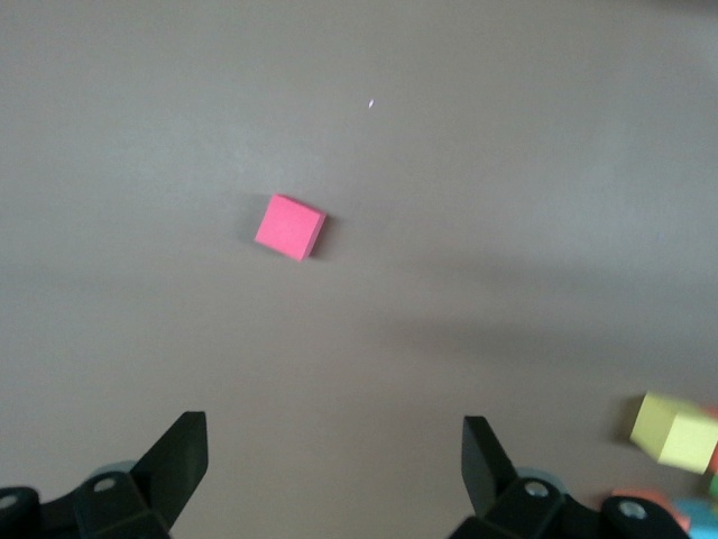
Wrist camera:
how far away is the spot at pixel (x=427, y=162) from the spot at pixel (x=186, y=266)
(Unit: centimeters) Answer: 34.0
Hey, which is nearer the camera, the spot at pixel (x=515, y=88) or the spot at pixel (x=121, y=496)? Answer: spot at pixel (x=121, y=496)
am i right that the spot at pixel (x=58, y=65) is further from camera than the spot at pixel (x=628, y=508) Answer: Yes.
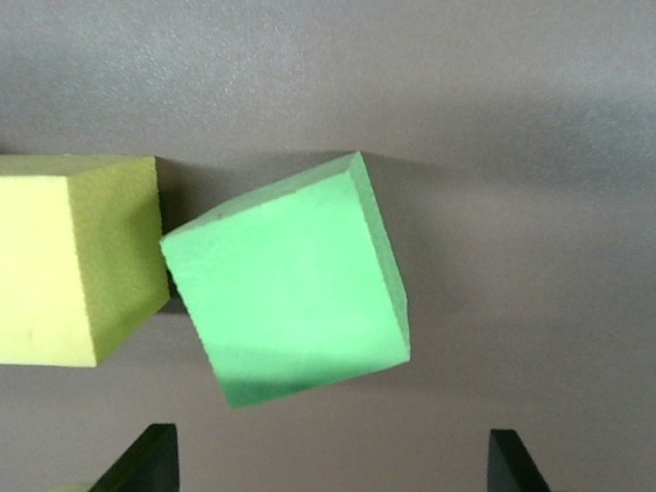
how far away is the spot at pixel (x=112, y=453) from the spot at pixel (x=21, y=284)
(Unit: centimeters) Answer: 12.1
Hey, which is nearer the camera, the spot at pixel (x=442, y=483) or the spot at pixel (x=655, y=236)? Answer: spot at pixel (x=655, y=236)
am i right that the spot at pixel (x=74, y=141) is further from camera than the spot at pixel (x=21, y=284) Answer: Yes.
